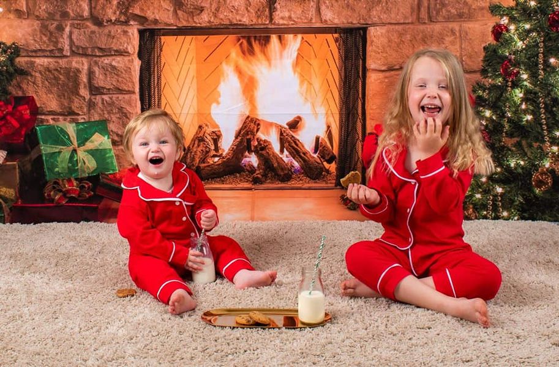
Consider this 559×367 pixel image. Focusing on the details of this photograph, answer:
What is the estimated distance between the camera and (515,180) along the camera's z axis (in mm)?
2746

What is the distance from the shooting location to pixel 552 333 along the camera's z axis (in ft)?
4.89

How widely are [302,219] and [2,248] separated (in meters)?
1.29

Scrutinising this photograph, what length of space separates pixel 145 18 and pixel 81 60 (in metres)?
0.37

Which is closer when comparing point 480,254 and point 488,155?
point 488,155

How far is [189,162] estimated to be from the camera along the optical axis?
3.16 meters

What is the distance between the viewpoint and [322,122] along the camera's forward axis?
3135 millimetres

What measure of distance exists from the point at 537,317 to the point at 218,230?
4.46 feet

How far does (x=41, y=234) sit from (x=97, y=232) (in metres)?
0.23

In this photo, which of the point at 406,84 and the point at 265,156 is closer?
the point at 406,84

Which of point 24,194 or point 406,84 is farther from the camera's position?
point 24,194

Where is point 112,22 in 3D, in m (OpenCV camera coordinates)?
(-0.80, -0.77, 2.88)

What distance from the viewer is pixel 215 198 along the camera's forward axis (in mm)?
3045

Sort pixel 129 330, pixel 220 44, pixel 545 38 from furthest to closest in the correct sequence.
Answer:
pixel 220 44
pixel 545 38
pixel 129 330

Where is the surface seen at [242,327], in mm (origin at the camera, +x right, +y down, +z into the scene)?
(-94, 363, 1516)

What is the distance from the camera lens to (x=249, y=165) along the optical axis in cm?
316

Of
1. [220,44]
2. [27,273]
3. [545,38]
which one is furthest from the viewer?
[220,44]

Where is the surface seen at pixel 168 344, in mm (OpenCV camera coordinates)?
(-263, 382, 1428)

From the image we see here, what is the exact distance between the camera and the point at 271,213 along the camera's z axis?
9.57 feet

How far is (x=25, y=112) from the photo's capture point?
2842 mm

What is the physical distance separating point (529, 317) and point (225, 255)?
0.91 m

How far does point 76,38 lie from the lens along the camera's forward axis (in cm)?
288

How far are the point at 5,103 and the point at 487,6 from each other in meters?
2.33
